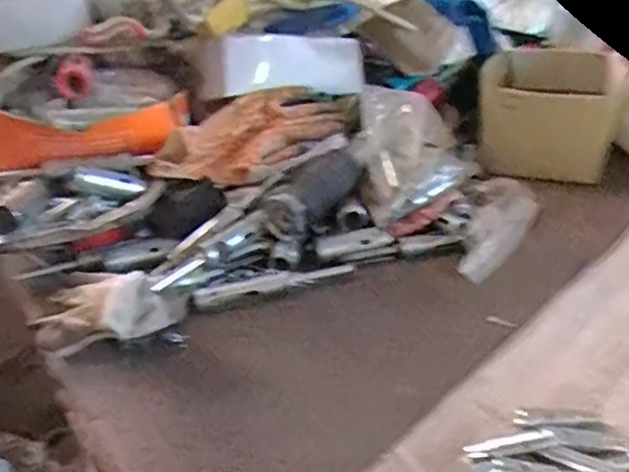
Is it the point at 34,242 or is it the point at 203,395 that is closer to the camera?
the point at 203,395

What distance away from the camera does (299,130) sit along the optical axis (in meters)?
0.636

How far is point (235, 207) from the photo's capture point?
58.9 cm

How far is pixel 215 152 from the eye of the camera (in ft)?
2.055

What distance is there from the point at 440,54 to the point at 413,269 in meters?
0.300

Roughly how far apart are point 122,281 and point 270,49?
1.129ft

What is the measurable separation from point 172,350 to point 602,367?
318 millimetres

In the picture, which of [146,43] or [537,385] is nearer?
[537,385]

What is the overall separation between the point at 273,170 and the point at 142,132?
0.133 m

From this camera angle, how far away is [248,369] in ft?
1.465

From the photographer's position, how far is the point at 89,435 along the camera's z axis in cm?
41.3

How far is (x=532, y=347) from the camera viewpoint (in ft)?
1.503

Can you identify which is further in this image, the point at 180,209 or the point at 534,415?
the point at 180,209

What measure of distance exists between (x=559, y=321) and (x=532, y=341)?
0.111ft

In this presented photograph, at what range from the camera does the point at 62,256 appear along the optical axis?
57.1 centimetres

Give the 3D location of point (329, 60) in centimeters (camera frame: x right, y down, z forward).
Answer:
(1.8, -20.9, 73.0)

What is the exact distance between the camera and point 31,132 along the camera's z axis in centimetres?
58.4

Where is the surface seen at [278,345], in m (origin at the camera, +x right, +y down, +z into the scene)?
(-0.027, 0.084, 0.470)

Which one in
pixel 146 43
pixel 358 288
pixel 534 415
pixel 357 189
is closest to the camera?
pixel 534 415

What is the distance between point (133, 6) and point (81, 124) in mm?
225

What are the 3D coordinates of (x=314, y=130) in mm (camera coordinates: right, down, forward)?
(0, -111, 645)

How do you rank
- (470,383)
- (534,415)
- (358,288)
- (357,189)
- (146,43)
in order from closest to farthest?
(534,415) < (470,383) < (358,288) < (357,189) < (146,43)

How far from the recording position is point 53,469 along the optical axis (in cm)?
99.9
